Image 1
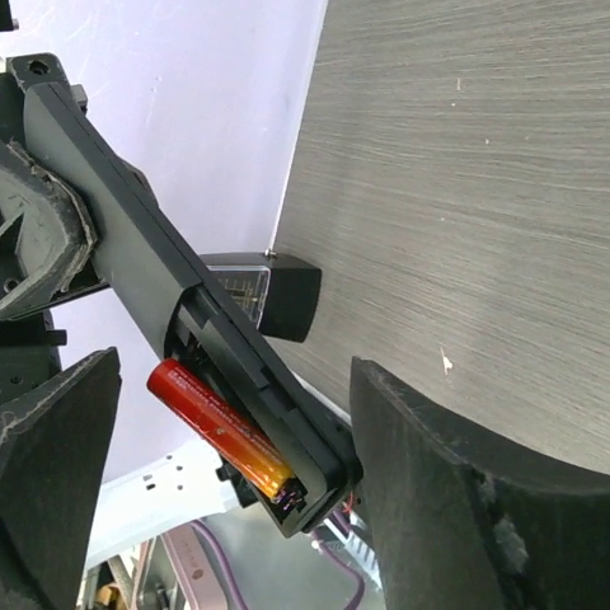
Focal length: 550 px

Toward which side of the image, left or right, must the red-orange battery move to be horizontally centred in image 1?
right
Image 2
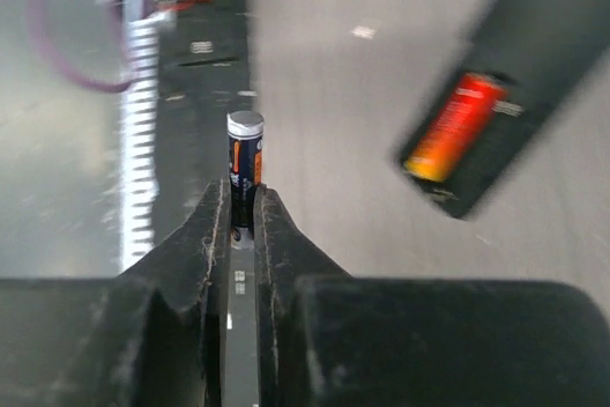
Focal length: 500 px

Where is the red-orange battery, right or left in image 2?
right
